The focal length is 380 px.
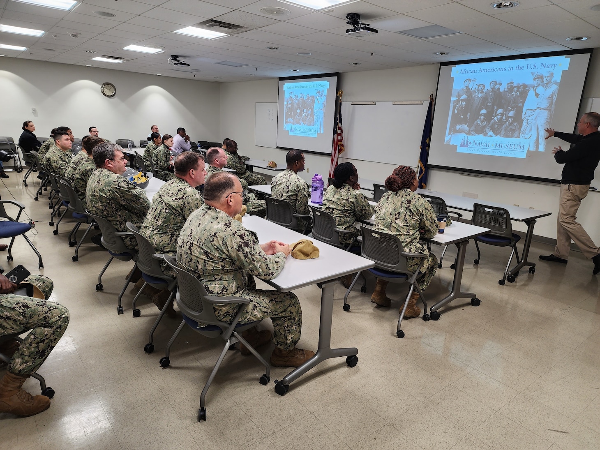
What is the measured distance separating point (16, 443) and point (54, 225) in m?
4.54

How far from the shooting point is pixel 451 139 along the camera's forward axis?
22.8 feet

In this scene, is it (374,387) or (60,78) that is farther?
(60,78)

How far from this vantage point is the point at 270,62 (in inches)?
311

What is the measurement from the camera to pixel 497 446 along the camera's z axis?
2020 millimetres

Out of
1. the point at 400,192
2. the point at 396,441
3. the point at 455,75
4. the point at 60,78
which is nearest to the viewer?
the point at 396,441

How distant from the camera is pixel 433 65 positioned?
7.12m

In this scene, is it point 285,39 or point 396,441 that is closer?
point 396,441

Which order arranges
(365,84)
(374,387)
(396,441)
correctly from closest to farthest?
(396,441) → (374,387) → (365,84)

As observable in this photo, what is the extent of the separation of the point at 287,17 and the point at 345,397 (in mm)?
4115

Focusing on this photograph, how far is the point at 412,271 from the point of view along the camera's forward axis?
319 cm

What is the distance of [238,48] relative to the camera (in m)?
6.58

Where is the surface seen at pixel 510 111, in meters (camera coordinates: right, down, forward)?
(3.36, -1.80, 6.03)

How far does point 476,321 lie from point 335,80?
279 inches

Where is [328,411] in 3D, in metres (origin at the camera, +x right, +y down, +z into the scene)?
(0.17, 1.10, 2.23)

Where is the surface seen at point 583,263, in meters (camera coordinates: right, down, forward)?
(3.84, 0.52, 5.11)

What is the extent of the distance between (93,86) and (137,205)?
1000 cm

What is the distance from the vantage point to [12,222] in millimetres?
3828

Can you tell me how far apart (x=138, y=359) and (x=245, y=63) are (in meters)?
7.20

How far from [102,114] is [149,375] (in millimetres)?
11337

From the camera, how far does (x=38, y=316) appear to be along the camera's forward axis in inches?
79.2

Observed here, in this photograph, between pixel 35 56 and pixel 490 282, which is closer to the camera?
pixel 490 282

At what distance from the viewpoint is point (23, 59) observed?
10312mm
